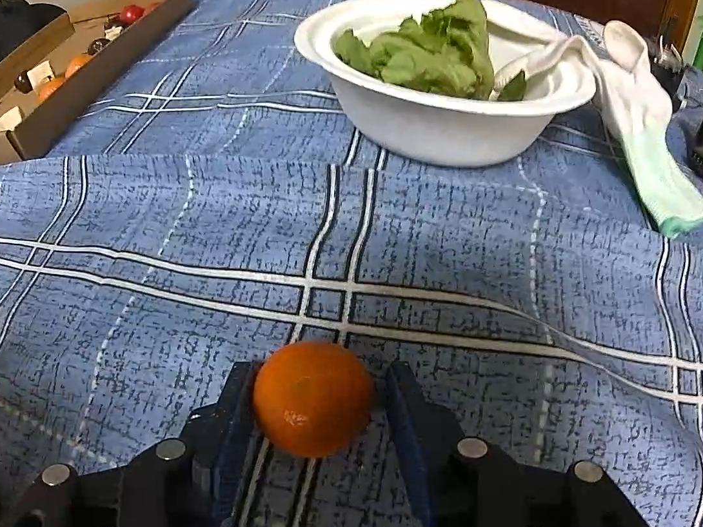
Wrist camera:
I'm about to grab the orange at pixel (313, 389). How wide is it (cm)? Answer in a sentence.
A gripper closing on the orange at pixel (313, 389) needs an opening of about 3.2cm.

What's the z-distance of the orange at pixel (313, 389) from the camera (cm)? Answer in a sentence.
The camera sees the orange at pixel (313, 389) at a depth of 9.7cm.

